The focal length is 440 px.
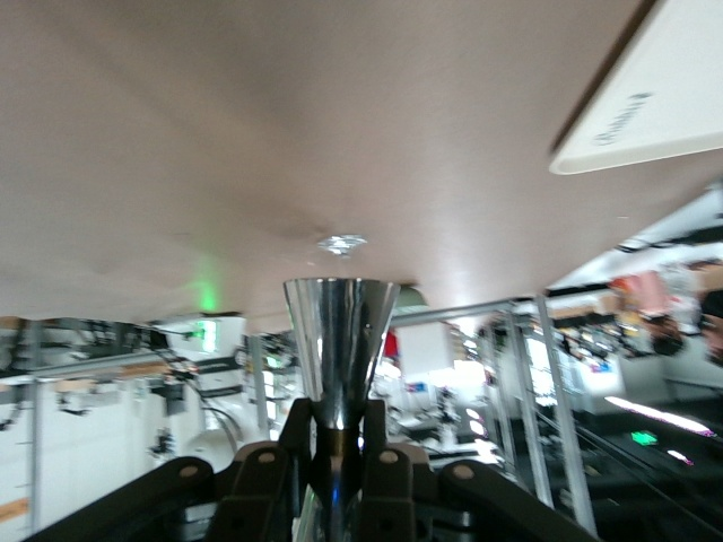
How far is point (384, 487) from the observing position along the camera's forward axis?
104mm

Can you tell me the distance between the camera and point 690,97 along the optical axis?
34.2 centimetres

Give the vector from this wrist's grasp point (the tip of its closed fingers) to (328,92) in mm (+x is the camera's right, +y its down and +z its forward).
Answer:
(-13, -179, 112)

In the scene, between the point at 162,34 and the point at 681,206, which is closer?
the point at 162,34

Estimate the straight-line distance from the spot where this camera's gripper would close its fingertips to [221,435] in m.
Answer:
1.018

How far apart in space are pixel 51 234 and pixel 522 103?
0.463 m

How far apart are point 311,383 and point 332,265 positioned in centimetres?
62.1

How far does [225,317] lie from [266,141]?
34.86 inches

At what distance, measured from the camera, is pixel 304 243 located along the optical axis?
604mm

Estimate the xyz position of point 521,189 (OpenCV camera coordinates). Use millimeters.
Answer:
(179, -100, 502)

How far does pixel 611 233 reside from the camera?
811mm

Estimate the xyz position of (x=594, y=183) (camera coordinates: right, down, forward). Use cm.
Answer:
(27.4, -11.0, 51.9)

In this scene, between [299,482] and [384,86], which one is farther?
[384,86]

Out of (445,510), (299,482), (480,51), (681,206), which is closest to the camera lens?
(445,510)

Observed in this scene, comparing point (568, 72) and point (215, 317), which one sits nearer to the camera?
point (568, 72)

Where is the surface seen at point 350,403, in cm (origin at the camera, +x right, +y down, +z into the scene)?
(-0.5, 4.2, 14.3)

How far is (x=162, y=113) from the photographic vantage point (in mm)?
274

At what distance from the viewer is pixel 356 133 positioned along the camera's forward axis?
33.1 cm

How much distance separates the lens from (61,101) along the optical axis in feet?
0.819

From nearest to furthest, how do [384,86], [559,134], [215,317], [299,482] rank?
[299,482] → [384,86] → [559,134] → [215,317]

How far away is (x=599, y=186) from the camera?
1.741 feet

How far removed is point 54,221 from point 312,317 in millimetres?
394

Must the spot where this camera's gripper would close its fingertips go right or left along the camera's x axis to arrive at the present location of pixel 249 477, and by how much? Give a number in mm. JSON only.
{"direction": "left", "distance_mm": 19}

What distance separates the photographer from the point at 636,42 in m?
0.261

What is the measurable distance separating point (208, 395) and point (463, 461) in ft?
3.664

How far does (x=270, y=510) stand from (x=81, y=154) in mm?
312

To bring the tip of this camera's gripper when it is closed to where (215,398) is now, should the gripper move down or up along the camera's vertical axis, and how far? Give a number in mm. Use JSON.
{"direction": "down", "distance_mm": 249}
